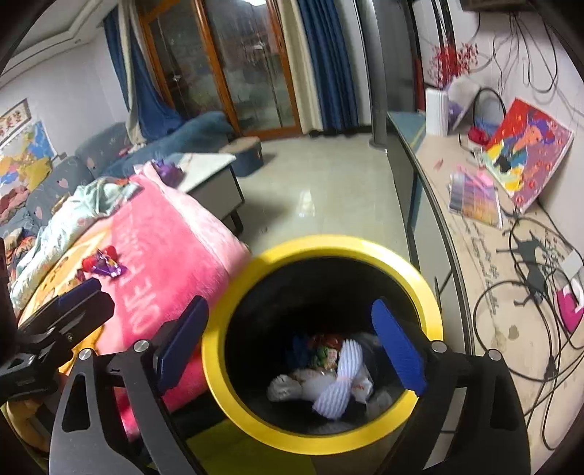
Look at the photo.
So how much further back is pixel x=211, y=141 than the bin at x=256, y=428, then, in m? 1.791 meters
Camera distance of pixel x=111, y=209, in m? 0.479 meters
Say which is nearer to the lens: the pink blanket at x=175, y=233 or pixel x=206, y=365. Pixel x=206, y=365
Where along the depth axis is pixel x=422, y=95, counting from the camera, in m? 1.237 meters
What's the range from the camera to pixel x=332, y=222, in m? 1.128 meters
Estimate how far from the lens pixel x=378, y=201 is. In m, please. 1.176 meters
what is distance of pixel x=304, y=208 to the camera
In m, please. 1.259 meters
The pink blanket at x=175, y=233 from the bin at x=256, y=428, distance, in m? 0.292 meters
